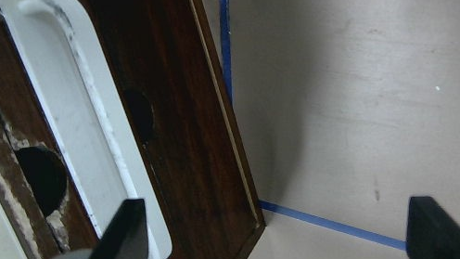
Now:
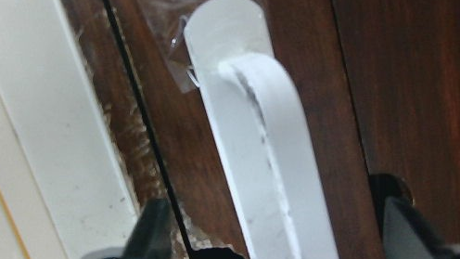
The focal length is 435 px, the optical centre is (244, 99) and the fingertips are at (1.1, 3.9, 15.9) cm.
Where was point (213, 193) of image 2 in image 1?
[25, 102]
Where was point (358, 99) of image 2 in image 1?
[108, 39]
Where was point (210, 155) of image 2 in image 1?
[18, 72]
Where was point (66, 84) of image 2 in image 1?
out of view
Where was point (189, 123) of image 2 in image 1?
out of view
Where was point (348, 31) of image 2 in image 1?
out of view
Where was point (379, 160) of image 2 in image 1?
[127, 80]
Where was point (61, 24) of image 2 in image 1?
out of view
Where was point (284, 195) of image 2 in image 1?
[89, 72]
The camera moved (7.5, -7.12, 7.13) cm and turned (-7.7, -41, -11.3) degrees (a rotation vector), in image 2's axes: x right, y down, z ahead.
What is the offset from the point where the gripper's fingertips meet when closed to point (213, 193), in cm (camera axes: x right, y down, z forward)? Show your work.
Same point in image 1: (25, 102)
Lens distortion: small
Without the rotation = (25, 102) rotated by (7.7, 41, 11.3) degrees = (362, 33)
Disparity in y = 33 - 193 = -160 px
Pixels from centre = 33 - 99 = -66 px
Depth = (focal length × move down - pixels from centre × move ahead) / disparity = (435 × (-7.12) - (-66) × 7.13) / (-160) = (-3097.2 - (-470.58)) / (-160) = -2626.62 / (-160) = 16.4 cm
Right of the camera = (x - centre x) × depth / focal length = (213 - 244) × 16.4 / 435 = -1.2 cm
Down from the camera = (y - centre y) × depth / focal length = (193 - 99) × 16.4 / 435 = 3.5 cm
Offset = (right, down, depth) - fingertips = (-1.2, 3.5, 16.4) - (1.1, 3.9, 15.9) = (-2.3, -0.4, 0.5) cm
Between the fingers? maybe
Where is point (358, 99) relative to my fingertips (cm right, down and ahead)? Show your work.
Same point in image 1: (108, 39)
Lens distortion: small
Without the rotation = (108, 39) rotated by (7.7, 41, 11.3) degrees = (457, -24)
Disparity in y = -24 - 99 = -123 px
Pixels from centre = -24 - 99 = -123 px
Depth = (focal length × move down - pixels from centre × move ahead) / disparity = (435 × (-7.12) - (-123) × 7.13) / (-123) = (-3097.2 - (-876.99)) / (-123) = -2220.21 / (-123) = 18.1 cm
Right of the camera = (x - centre x) × depth / focal length = (358 - 244) × 18.1 / 435 = 4.7 cm
Down from the camera = (y - centre y) × depth / focal length = (99 - 99) × 18.1 / 435 = 0.0 cm
Offset = (right, down, depth) - fingertips = (4.7, 0.0, 18.1) - (1.1, 3.9, 15.9) = (3.6, -3.9, 2.2) cm
Between the fingers? no
